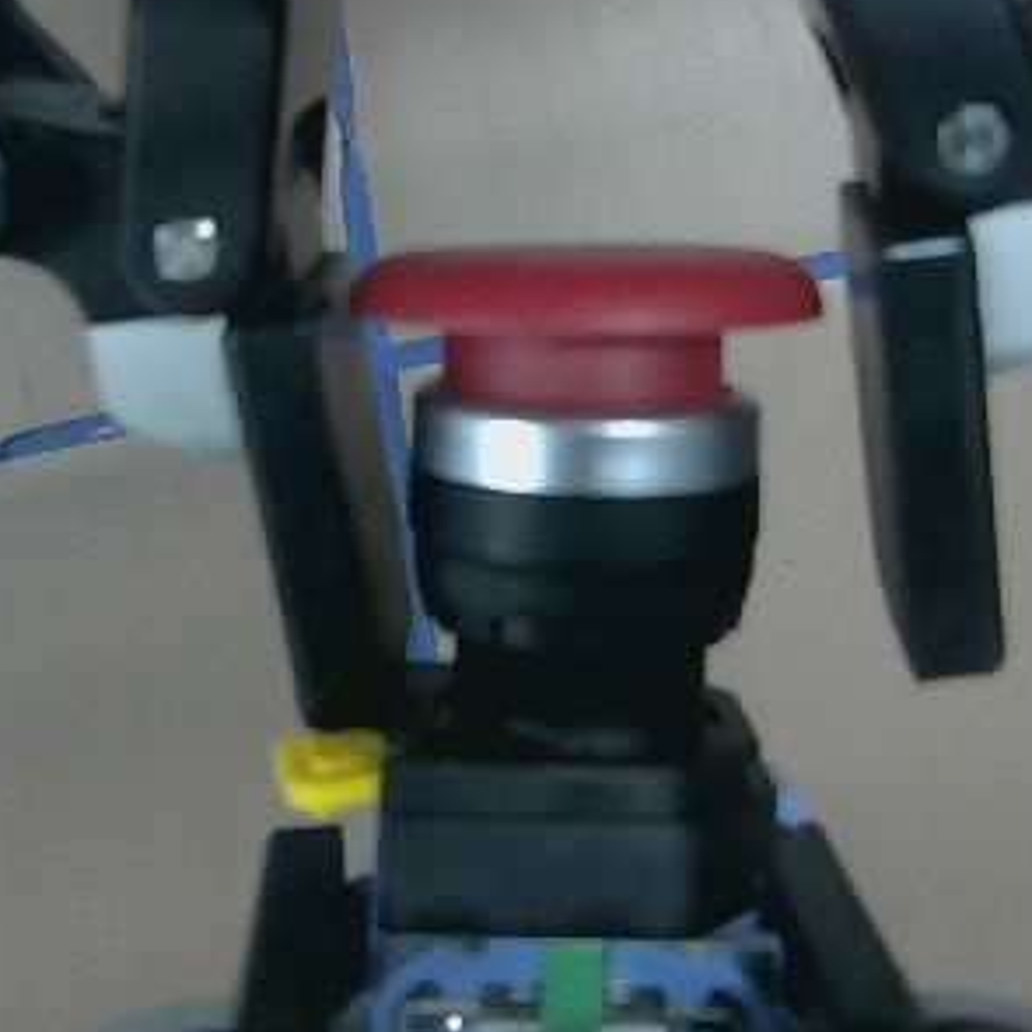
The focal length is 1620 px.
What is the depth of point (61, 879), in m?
0.46
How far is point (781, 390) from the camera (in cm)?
49.1
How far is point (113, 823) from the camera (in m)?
0.47
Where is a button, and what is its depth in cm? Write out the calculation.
Pixel: (582, 295)
Edges: (587, 246), (587, 414)
Apparent size = 414 - 246 = 168 px
Real size ≈ 1.3 cm
Distance = focal length · real size / apparent size = 1620 · 1.3 / 168 = 12.5 cm
